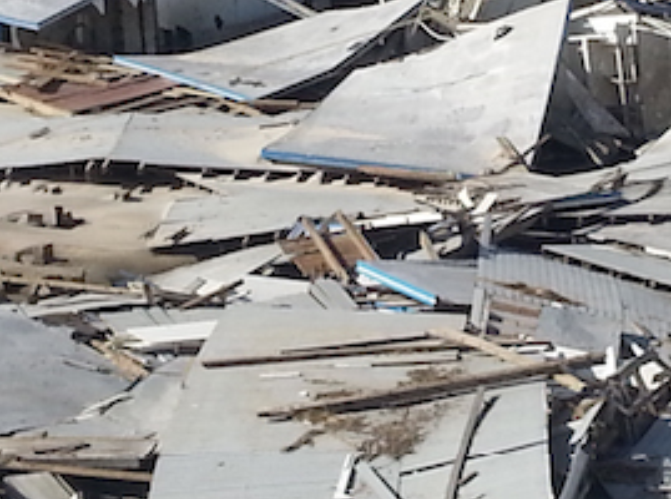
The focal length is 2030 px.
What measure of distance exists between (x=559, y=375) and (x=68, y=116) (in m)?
11.7

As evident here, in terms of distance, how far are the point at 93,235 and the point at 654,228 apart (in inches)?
230

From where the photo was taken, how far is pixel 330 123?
23.1 metres

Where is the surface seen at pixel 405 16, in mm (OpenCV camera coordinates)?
(920, -3084, 26765)

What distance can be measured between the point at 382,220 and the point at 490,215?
111cm

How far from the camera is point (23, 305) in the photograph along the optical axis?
18.7 m

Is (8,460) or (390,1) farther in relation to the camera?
(390,1)

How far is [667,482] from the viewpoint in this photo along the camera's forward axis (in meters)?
14.1

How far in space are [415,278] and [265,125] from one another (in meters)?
6.67

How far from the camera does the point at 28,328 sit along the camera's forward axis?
16913 mm

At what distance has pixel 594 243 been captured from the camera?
19.2m

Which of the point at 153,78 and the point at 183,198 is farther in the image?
the point at 153,78

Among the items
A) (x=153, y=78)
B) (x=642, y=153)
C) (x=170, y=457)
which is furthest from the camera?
(x=153, y=78)

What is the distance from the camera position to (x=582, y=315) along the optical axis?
16.5 m

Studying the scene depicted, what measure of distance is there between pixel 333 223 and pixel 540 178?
2.31m

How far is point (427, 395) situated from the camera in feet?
48.0

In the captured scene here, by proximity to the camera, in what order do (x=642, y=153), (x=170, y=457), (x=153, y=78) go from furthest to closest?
(x=153, y=78)
(x=642, y=153)
(x=170, y=457)

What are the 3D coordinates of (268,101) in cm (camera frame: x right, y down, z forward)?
(-84, -184, 2528)

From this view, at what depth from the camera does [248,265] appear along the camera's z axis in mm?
19221

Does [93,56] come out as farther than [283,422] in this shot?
Yes

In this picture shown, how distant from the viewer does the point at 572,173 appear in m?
22.2

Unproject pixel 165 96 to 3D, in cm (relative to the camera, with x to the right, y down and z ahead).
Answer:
(-216, -196, 2604)

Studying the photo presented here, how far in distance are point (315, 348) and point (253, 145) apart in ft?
26.1
